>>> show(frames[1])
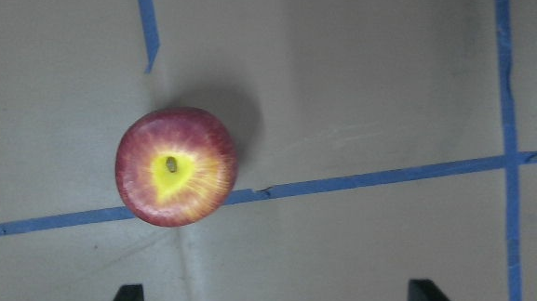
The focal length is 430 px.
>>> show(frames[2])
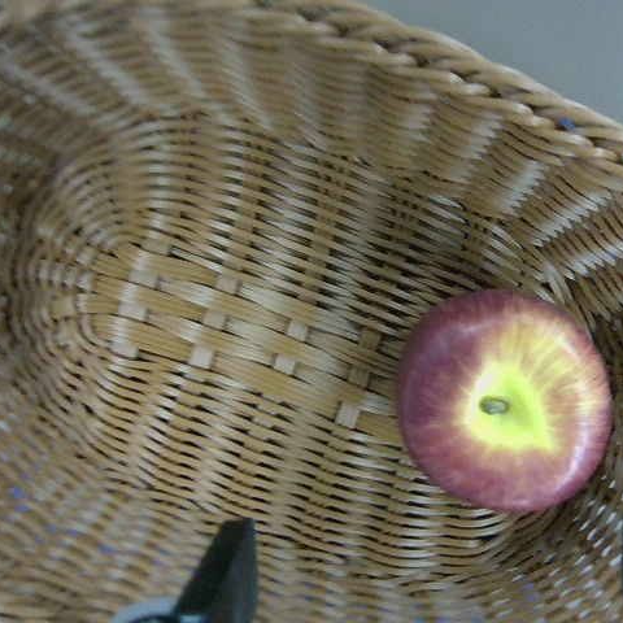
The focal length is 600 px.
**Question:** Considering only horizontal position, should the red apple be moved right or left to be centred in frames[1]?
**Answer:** right

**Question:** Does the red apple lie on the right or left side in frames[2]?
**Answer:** right

